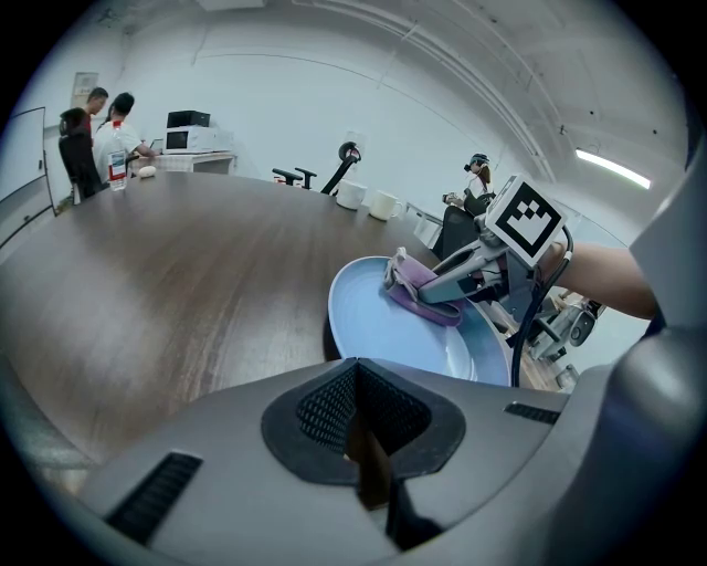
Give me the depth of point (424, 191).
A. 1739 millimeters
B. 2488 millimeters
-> B.
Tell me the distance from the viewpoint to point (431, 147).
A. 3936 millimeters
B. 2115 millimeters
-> B.
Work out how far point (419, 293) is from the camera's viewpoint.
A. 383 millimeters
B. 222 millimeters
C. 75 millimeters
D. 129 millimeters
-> B.
